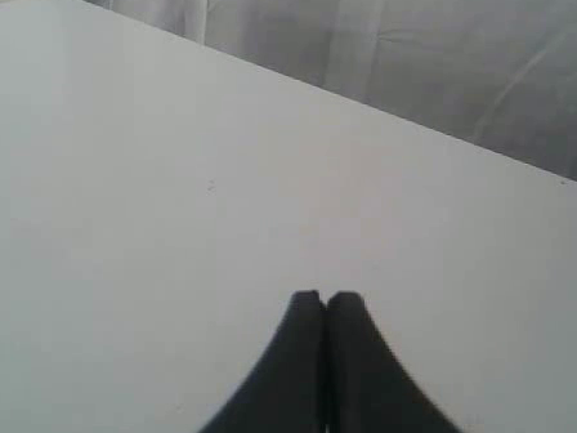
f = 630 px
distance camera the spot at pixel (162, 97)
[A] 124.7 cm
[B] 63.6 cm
B
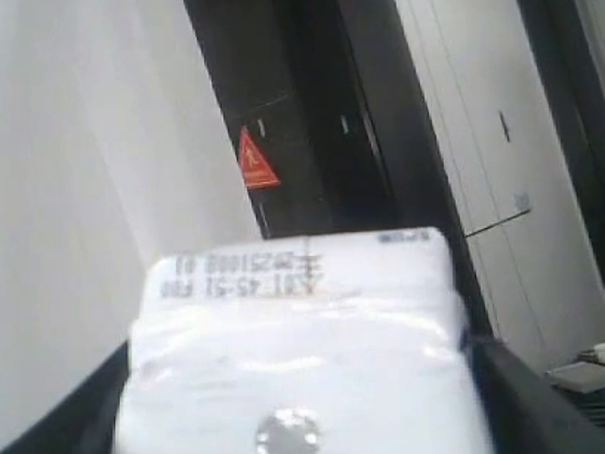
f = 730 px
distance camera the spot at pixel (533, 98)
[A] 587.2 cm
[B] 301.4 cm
B
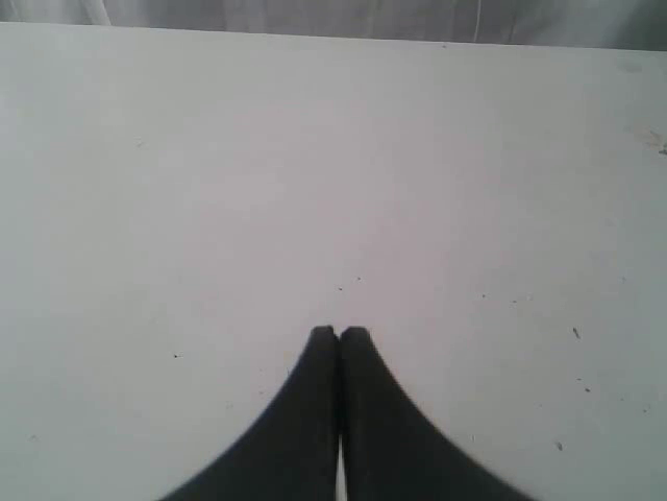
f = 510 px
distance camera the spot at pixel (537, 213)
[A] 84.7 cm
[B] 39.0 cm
B
